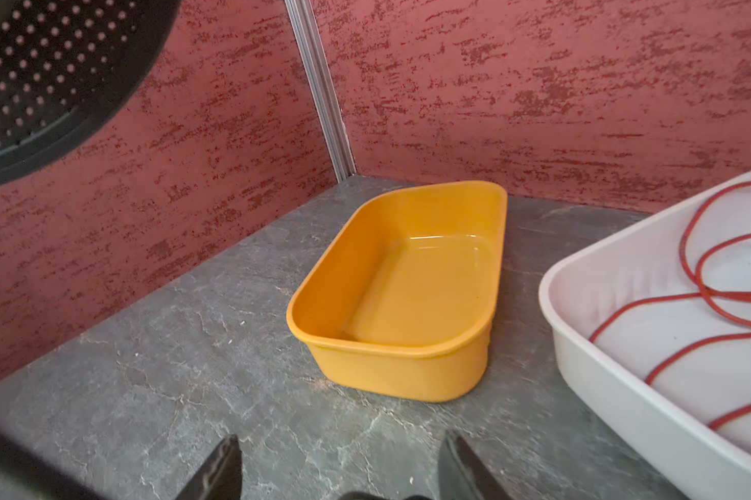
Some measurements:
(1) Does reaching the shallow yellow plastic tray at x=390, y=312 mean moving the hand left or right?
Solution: Right
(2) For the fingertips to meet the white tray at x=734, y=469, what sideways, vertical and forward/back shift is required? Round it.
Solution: 0.15 m right; 0.04 m down; 0.02 m forward
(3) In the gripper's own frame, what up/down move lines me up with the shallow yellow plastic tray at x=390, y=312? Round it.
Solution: 0.12 m down
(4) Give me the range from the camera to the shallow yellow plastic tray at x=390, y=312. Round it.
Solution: Around 0.35 m
